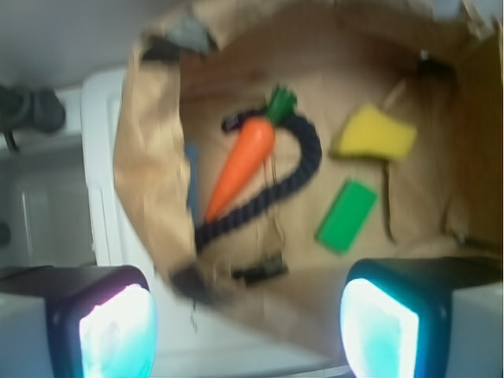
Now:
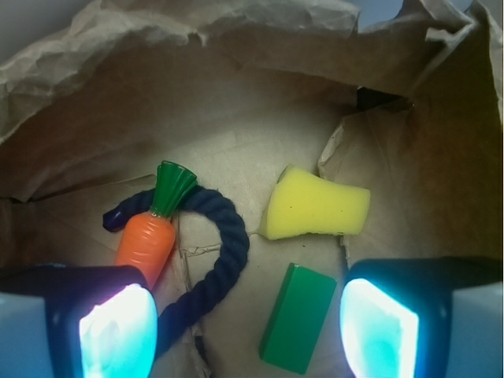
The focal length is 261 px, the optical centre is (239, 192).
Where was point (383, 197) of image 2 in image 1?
[422, 143]
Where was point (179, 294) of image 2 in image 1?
[267, 185]
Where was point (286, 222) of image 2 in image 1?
[354, 141]
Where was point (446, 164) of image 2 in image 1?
[472, 123]
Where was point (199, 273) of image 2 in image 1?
[281, 172]
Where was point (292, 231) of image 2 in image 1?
[357, 148]
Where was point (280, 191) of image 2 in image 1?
[355, 119]
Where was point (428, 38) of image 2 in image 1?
[468, 30]
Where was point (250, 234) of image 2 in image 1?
[321, 152]
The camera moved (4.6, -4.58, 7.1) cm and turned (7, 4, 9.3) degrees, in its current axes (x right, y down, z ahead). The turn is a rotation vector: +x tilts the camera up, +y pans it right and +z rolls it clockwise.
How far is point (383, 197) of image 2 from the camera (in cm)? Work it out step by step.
In image 1: (422, 143)
Lens distortion: too large to triangulate
Depth ~ 17.8 cm
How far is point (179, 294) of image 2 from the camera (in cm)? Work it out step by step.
In image 1: (267, 185)
Lens distortion: small
With the camera's turn undone = (267, 185) rotated by (-7, -4, -9.3) degrees = (250, 214)
Parallax in y = 214 - 294 = -80 px
Pixels from centre = 214 - 192 = 22 px
Depth = (focal length * move down - pixels from centre * move ahead) / parallax = (261 * (-4.58) - 22 * 7.1) / (-80) = (-1195.38 - 156.2) / (-80) = -1351.58 / (-80) = 16.9 cm
